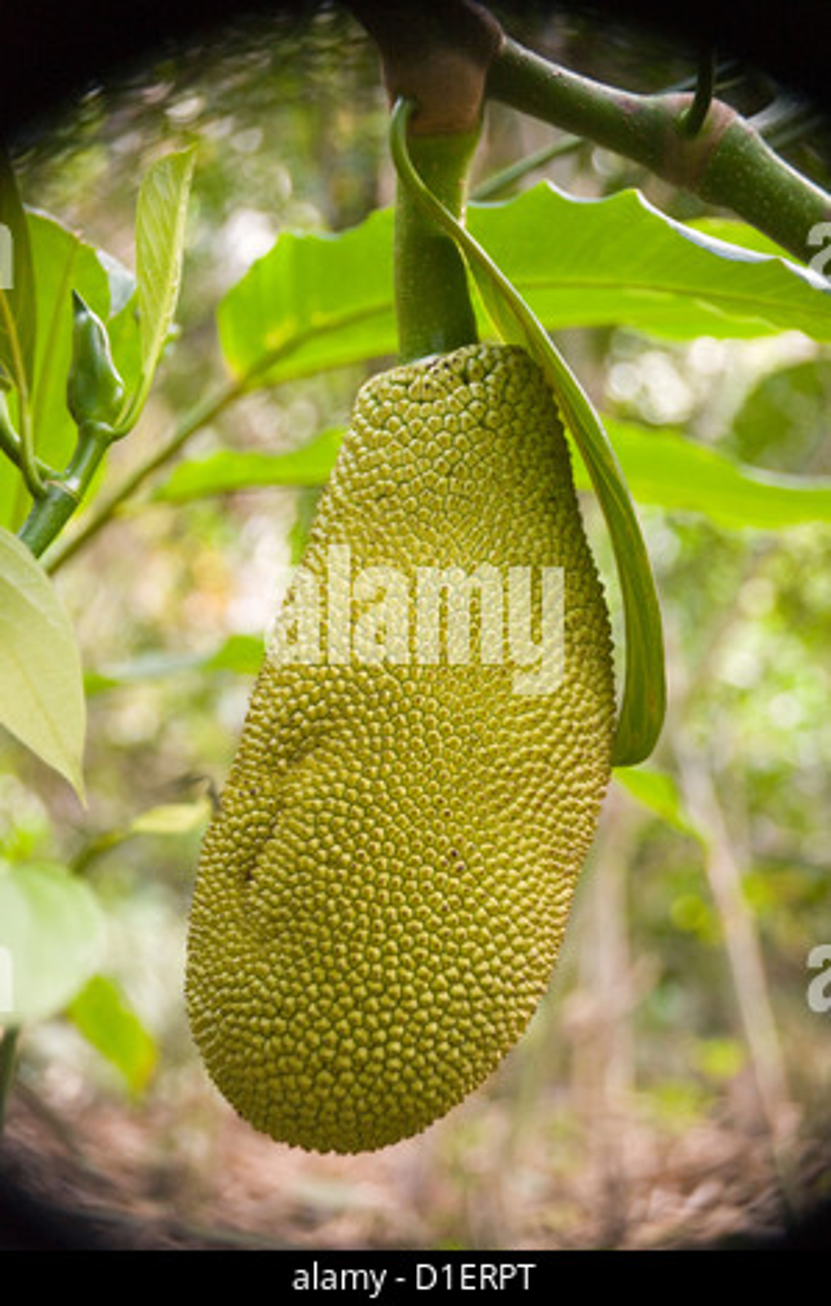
**How wide is the fruit stem, so I know how far to open the claw (cm)?**
It measures about 2.7 cm.

**Before I go further, how long is the fruit stem (cm)?**
It comes to about 8.9 cm.

**How broad is the jackfruit (cm)?**
Looks like 13.8 cm.

**In the real world, how long is the jackfruit (cm)?**
Estimated 31.3 cm.

